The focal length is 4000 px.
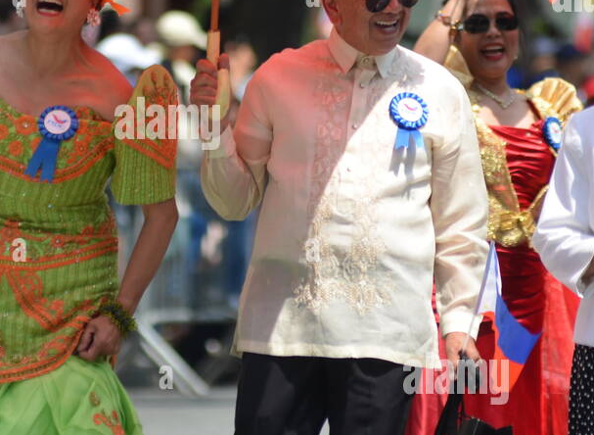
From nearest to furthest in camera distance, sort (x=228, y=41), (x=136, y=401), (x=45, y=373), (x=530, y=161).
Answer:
(x=45, y=373) → (x=530, y=161) → (x=136, y=401) → (x=228, y=41)

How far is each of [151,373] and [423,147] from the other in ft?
43.1

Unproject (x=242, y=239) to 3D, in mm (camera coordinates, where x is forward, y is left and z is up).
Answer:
(25443, 348, -140)

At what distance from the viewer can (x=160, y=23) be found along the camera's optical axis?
33245 millimetres

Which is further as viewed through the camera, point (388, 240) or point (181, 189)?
point (181, 189)

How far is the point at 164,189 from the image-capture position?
10.9m

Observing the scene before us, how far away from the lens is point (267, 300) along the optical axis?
10983 mm

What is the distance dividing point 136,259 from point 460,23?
2728mm

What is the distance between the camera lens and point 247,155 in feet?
36.4

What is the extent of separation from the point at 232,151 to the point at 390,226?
495mm

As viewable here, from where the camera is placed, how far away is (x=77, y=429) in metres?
10.6

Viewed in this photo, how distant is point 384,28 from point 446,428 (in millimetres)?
1104

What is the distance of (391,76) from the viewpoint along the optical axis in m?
11.1

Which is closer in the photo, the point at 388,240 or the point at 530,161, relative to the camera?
the point at 388,240

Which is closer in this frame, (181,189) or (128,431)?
(128,431)

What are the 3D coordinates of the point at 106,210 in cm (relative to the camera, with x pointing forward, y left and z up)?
(1115, 53, 2)

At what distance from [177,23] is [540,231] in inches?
812

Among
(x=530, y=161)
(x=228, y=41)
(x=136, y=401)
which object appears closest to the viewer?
(x=530, y=161)

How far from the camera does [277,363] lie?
1091 cm

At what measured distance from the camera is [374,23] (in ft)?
36.0

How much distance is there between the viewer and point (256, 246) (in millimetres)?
11106

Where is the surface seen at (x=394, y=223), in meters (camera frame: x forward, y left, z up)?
(10.84, -0.26, -0.02)

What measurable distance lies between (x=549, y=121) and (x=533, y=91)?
0.35 metres
